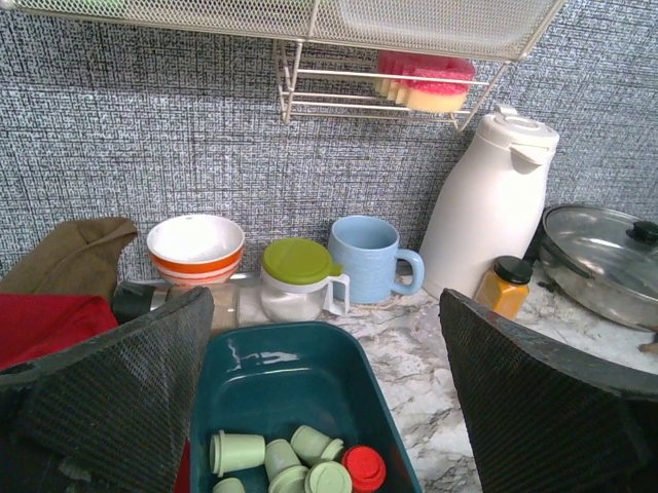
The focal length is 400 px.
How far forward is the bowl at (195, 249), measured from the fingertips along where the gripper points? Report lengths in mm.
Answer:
around 259 mm
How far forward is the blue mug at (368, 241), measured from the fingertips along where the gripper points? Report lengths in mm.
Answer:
around 287 mm
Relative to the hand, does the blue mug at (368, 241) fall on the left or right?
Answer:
right
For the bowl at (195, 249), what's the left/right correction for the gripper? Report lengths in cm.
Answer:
left 17.0 cm
